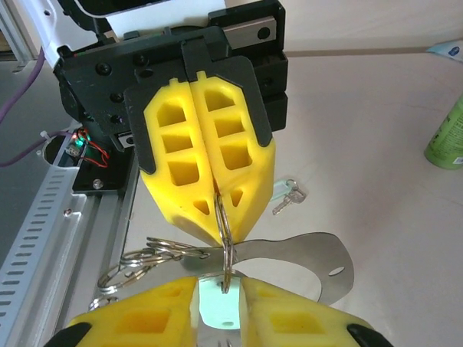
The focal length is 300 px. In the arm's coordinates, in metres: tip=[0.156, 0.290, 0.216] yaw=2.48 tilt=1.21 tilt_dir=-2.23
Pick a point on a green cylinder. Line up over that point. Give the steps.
Green cylinder: pixel (443, 152)
Going straight down, the gripper lands at: (220, 304)
Offset right in the image ≈ 0.292 m
Offset up in the image ≈ 0.258 m
Image right, in the arm's axes = (cos(yaw), sin(yaw)) = (cos(2.48), sin(2.48)) = (-0.789, 0.614)
Image up, in the arm's axes = (-sin(yaw), cos(yaw)) = (-0.614, -0.789)
Move = offset right × image right + offset up × image up = 0.292 × (-0.789, 0.614) + 0.258 × (-0.614, -0.789) = (-0.389, -0.024) m
Target = tip + move = (0.156, 0.290) + (-0.389, -0.024) = (-0.233, 0.266) m
Distance to move = √((-0.389)² + (-0.024)²) = 0.390 m
Lined up before the move (within 0.02 m)? 0.390 ≥ 0.02, so no
